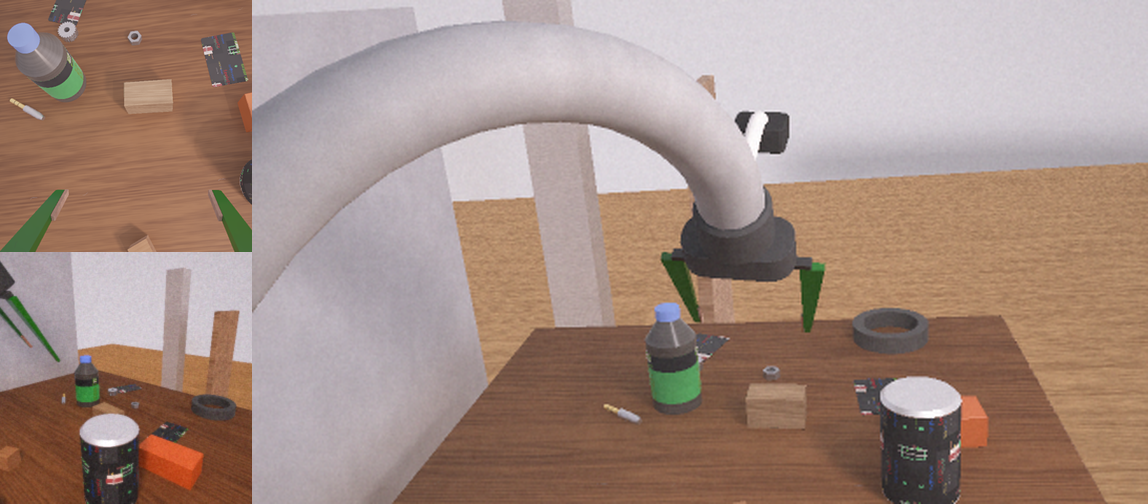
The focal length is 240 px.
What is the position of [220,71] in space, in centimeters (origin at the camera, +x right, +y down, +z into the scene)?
(14.5, -8.3, 36.5)

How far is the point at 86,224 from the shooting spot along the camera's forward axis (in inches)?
13.51

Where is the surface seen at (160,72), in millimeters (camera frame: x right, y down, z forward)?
(55, -83, 381)

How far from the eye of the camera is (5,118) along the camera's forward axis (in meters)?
0.41

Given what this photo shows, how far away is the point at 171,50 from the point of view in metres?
0.39

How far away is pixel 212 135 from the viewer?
1.128 feet

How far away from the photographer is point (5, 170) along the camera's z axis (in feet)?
1.26

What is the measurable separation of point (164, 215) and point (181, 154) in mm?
88

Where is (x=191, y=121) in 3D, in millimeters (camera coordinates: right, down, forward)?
(97, -7, 354)

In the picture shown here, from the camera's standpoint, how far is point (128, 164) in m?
0.35

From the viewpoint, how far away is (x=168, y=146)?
351mm

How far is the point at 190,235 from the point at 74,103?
25.6 cm

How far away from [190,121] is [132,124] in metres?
0.09

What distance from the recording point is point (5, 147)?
393 mm

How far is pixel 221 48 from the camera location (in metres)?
0.37
